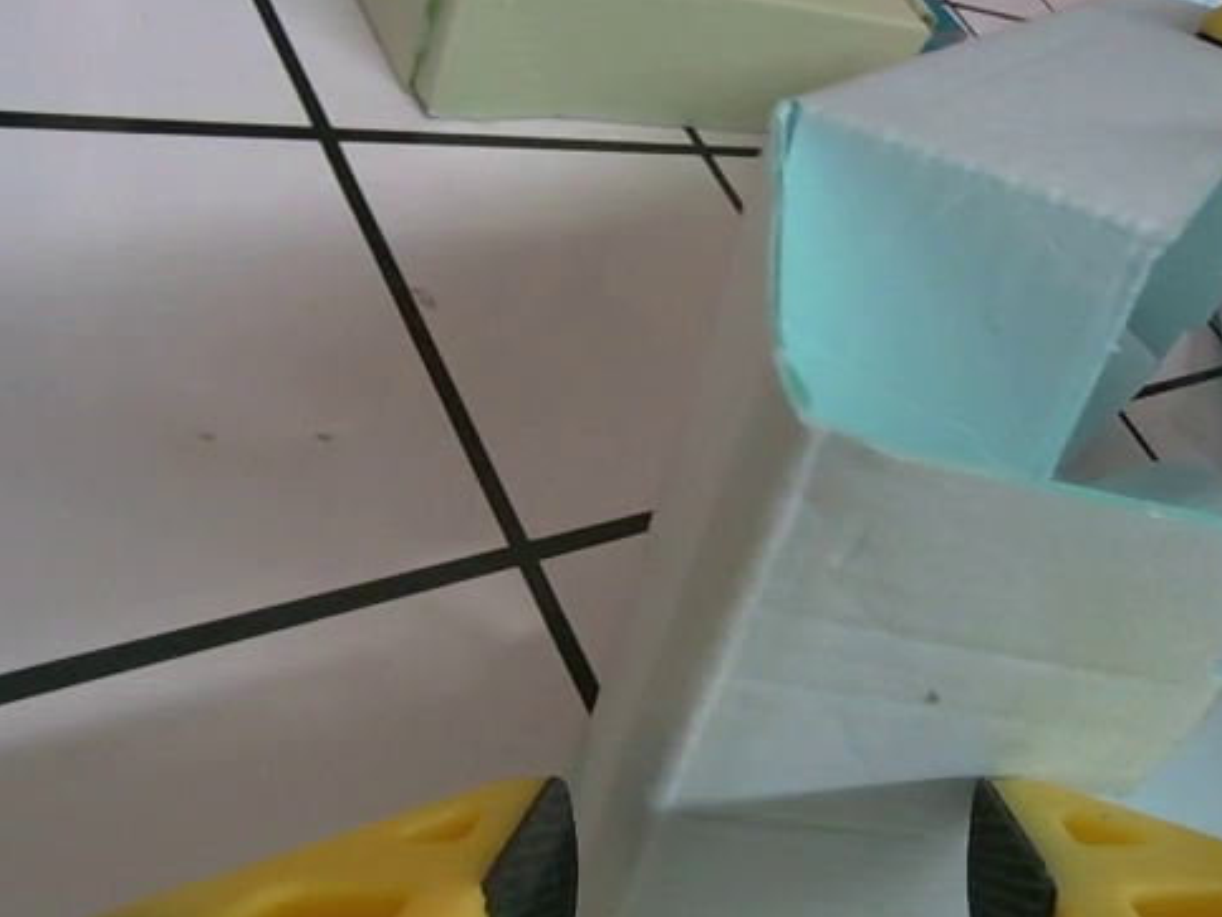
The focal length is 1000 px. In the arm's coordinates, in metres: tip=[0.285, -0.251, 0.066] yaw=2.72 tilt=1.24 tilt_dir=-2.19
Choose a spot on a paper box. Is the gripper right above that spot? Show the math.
Paper box: pixel (889, 615)
Spot straight below the gripper: (772, 826)
Offset right in the image ≈ -0.006 m (as if seen from straight overhead; perspective puts the point's pixel right of the landing spot)
Offset up in the image ≈ 0.005 m
Image right, in the arm's axes = (cos(yaw), sin(yaw)) = (cos(2.72), sin(2.72)) = (-0.912, 0.409)
Image up, in the arm's axes = (-sin(yaw), cos(yaw)) = (-0.409, -0.912)
Move = offset right × image right + offset up × image up = -0.006 × (-0.912, 0.409) + 0.005 × (-0.409, -0.912) = (0.003, -0.007) m
Goal = tip + move = (0.285, -0.251) + (0.003, -0.007) = (0.288, -0.258) m
Length of the move = √(0.003² + (-0.007)²) = 0.008 m
Lined up (within 0.02 m)? 0.008 < 0.02, so yes
